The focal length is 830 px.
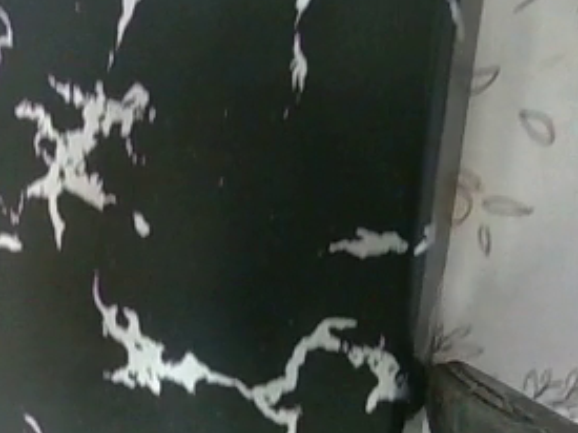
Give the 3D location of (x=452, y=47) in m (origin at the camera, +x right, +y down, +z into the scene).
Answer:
(0.024, -0.025, 0.128)

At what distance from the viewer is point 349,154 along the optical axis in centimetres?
13.4

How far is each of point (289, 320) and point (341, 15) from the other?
0.051 metres

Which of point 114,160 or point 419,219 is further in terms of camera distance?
point 114,160

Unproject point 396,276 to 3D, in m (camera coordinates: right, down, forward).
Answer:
(0.017, 0.010, 0.134)

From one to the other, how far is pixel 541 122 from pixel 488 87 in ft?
0.034

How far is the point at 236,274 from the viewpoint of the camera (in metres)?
0.146

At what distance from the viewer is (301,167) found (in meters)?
0.138

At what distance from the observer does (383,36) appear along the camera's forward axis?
129mm

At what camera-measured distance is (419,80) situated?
0.421ft

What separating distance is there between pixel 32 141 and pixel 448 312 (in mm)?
87

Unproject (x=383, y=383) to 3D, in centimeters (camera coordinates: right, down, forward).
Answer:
(1.6, 2.8, 13.8)

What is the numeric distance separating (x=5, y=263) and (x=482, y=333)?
0.097 meters

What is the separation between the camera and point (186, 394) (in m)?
0.156

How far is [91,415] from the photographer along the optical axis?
0.547 ft

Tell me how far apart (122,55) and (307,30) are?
36 mm

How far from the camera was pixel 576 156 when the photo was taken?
14.0 centimetres

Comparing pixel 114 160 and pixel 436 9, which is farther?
pixel 114 160

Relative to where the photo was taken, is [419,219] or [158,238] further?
[158,238]

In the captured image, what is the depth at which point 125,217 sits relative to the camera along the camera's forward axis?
15.5cm

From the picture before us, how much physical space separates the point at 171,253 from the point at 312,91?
0.040 meters
